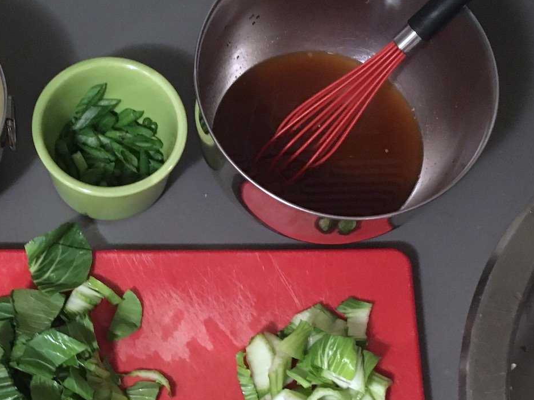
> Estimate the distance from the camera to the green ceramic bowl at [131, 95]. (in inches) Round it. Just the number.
26
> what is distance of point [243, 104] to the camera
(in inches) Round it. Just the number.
27
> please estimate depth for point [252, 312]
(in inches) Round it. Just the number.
26
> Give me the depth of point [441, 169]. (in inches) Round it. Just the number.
27
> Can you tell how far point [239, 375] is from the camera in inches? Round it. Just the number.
26
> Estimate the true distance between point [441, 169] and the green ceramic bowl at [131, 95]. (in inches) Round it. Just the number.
8
